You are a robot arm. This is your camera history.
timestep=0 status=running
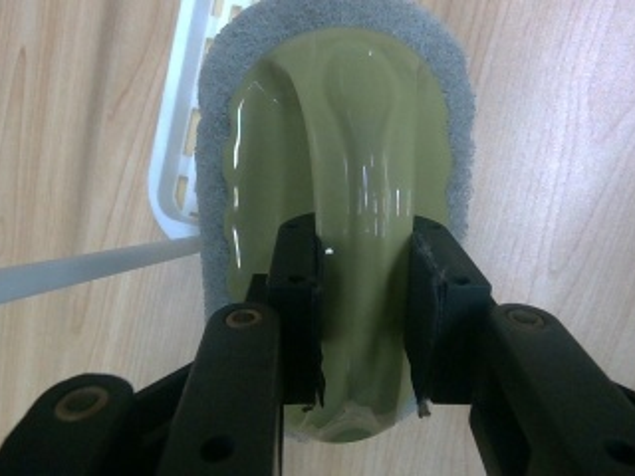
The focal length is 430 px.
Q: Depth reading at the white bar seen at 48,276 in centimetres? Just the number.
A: 9.9
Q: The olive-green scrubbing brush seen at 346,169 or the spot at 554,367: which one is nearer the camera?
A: spot at 554,367
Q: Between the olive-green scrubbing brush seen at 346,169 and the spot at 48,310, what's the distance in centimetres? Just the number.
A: 22.4
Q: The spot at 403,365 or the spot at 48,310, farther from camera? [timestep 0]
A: spot at 48,310
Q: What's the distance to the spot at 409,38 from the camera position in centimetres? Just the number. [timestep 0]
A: 11.6
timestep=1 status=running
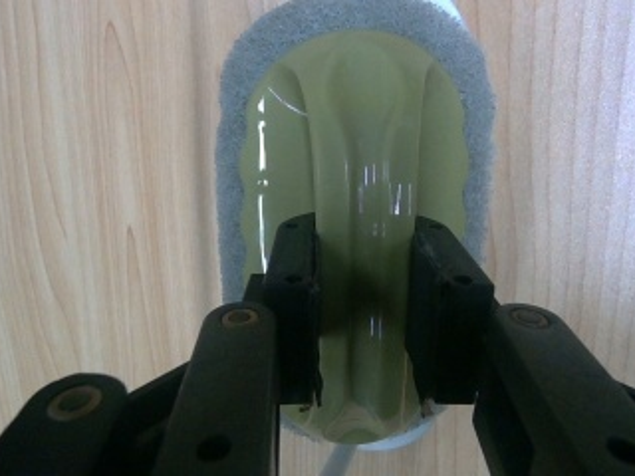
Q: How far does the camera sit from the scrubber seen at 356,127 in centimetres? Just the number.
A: 9.3
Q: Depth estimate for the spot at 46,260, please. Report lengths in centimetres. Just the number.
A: 24.8
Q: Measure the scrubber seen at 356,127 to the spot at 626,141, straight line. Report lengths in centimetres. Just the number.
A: 10.4
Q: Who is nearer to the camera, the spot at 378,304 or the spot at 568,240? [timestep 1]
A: spot at 378,304
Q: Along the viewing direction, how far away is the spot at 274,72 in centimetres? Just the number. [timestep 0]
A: 10.2
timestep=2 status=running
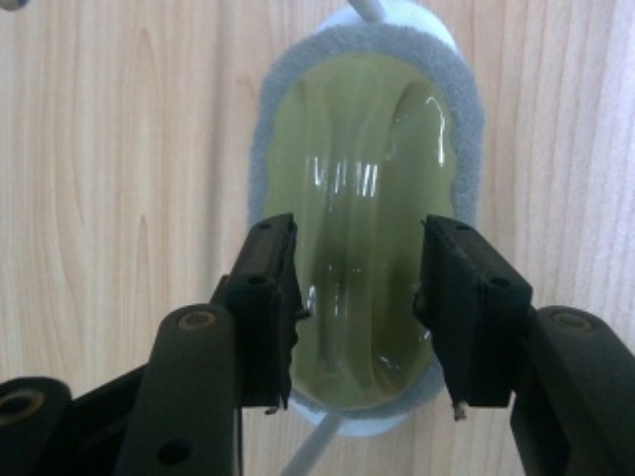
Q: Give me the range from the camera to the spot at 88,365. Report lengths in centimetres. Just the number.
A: 26.8
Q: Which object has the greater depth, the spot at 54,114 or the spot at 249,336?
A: spot at 54,114
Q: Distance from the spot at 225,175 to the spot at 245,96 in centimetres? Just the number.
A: 3.9
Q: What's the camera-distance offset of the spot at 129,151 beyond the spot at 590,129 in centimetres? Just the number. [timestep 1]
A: 6.9
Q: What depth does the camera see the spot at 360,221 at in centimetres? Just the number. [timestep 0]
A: 9.3
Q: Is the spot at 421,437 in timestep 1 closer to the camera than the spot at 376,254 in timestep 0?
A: no
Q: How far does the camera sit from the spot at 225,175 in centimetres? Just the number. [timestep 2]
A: 21.3
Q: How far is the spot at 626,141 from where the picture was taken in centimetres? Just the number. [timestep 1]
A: 13.9
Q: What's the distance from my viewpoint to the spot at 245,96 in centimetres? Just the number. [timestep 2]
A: 20.4
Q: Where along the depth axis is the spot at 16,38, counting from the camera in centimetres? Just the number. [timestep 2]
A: 25.7
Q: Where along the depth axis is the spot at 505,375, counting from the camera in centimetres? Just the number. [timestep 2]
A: 7.7
